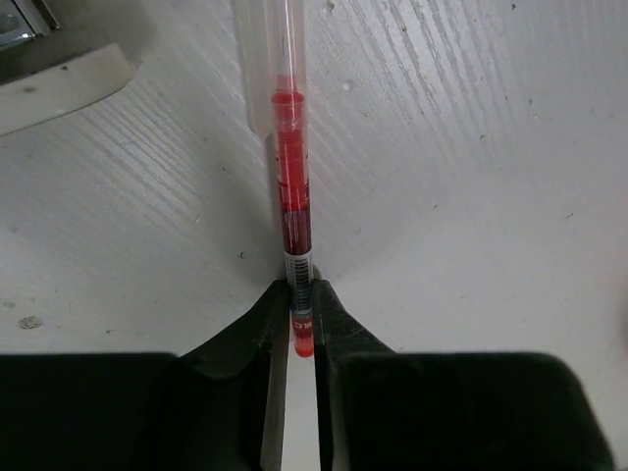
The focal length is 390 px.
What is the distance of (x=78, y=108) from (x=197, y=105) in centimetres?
2.8

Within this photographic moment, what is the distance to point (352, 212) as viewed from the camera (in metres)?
0.13

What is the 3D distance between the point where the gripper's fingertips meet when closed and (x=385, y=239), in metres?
0.04

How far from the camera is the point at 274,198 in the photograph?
12.0 centimetres

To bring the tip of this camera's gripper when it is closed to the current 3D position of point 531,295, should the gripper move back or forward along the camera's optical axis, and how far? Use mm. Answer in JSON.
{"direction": "forward", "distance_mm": 22}

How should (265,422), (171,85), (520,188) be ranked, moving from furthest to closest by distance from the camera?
1. (520,188)
2. (171,85)
3. (265,422)

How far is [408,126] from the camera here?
0.11m

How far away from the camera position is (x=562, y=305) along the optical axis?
18.0 centimetres

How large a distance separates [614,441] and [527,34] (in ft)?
1.12

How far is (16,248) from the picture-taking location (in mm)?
116

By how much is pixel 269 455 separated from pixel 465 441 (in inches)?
2.51

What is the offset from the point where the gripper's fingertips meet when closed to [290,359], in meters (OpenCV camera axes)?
(-0.005, 0.035, 0.018)

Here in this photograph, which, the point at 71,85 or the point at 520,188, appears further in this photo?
the point at 520,188

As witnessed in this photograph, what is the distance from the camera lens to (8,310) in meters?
0.13

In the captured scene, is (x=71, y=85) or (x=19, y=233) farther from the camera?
(x=19, y=233)

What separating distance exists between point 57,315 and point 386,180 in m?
0.12

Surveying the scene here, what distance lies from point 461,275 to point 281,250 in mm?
75

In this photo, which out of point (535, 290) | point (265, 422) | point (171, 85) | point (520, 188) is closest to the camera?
point (265, 422)

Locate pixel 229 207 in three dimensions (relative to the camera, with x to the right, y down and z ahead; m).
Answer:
(-0.027, -0.010, 0.120)

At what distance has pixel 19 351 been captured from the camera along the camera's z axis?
142 millimetres

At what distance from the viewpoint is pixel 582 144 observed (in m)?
0.13

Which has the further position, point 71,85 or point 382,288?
point 382,288

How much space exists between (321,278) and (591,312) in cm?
14.2

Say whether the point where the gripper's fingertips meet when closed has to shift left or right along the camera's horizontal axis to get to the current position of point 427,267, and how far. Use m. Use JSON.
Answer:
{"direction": "right", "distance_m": 0.049}

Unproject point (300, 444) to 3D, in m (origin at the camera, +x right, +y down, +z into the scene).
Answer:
(-0.009, 0.118, 0.220)

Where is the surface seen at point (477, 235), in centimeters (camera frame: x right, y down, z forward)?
(6.0, -0.2, 14.3)

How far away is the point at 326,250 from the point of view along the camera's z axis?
136 millimetres
